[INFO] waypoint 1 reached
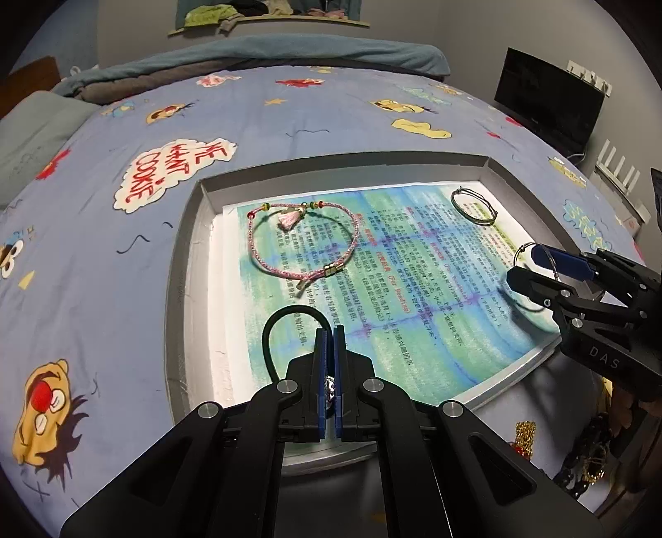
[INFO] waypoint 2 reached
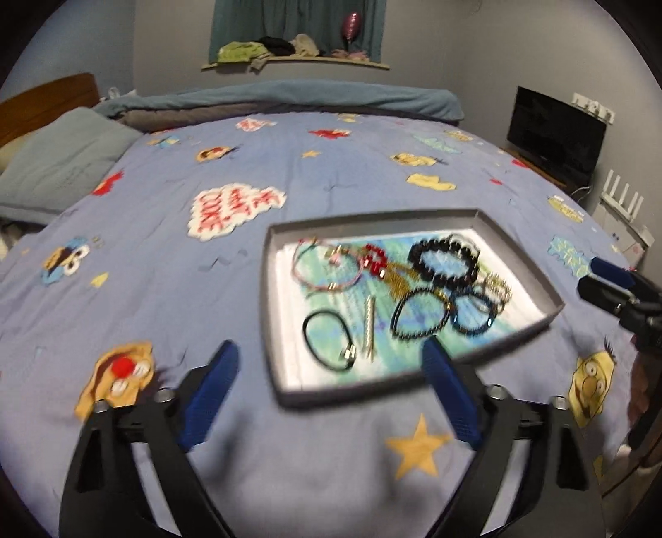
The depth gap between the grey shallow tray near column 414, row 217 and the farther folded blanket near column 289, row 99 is 598 mm.
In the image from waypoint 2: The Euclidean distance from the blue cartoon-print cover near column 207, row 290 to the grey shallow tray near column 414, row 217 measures 258 mm.
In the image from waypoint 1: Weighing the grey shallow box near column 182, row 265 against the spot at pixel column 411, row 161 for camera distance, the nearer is the grey shallow box near column 182, row 265.
